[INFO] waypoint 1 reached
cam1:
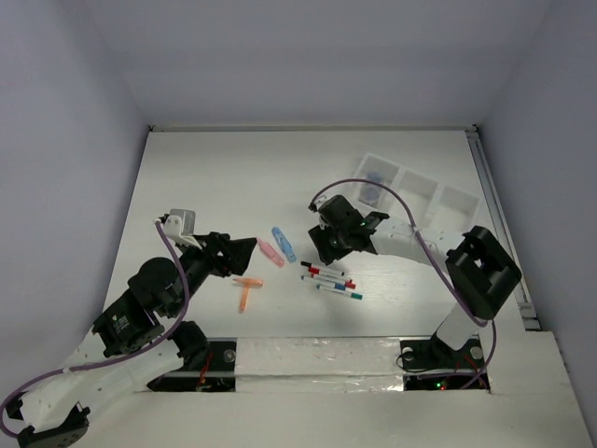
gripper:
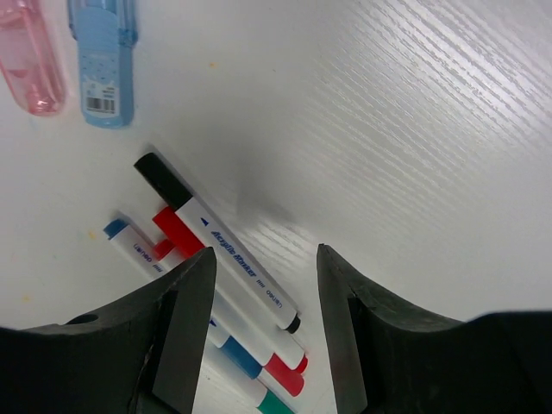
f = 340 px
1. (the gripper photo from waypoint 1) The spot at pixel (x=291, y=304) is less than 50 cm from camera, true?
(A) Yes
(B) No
(A) Yes
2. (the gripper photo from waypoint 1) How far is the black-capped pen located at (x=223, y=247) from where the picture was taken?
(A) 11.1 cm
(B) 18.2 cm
(B) 18.2 cm
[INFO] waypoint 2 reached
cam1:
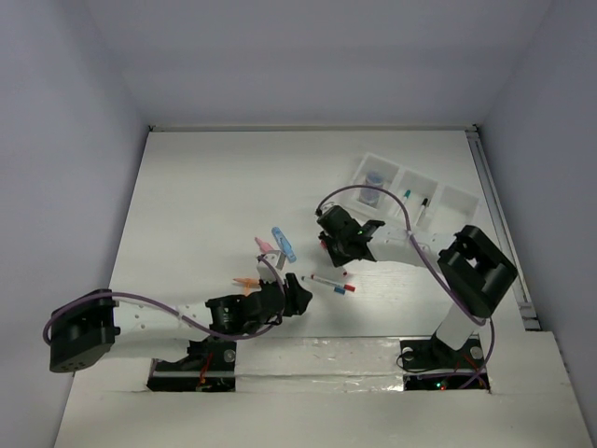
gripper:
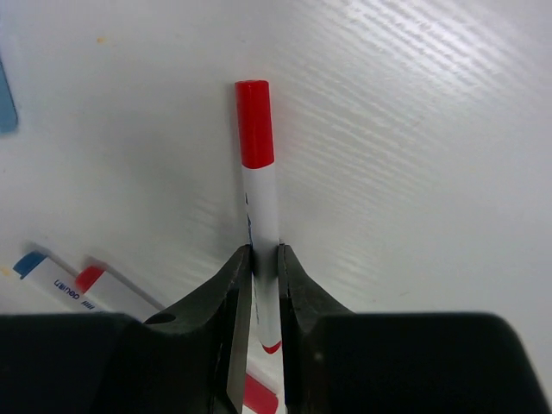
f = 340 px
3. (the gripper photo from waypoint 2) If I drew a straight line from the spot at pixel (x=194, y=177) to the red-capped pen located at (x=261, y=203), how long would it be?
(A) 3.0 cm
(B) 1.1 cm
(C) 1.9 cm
(A) 3.0 cm
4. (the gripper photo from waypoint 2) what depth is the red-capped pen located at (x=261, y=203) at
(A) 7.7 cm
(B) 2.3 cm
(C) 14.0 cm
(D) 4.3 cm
(C) 14.0 cm
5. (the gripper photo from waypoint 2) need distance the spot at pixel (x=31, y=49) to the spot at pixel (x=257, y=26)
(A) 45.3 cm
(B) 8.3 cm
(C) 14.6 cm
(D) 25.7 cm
(B) 8.3 cm
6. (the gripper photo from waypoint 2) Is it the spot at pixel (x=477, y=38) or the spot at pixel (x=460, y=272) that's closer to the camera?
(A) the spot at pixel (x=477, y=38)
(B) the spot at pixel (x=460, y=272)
(A) the spot at pixel (x=477, y=38)
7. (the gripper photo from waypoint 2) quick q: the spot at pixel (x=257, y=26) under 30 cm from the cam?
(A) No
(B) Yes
(B) Yes
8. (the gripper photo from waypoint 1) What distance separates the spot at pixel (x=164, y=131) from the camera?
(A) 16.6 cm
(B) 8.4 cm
(A) 16.6 cm
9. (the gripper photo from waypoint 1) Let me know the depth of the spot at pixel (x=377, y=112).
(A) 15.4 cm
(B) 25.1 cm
(A) 15.4 cm
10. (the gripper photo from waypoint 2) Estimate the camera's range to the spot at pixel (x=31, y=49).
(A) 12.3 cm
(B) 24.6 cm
(A) 12.3 cm
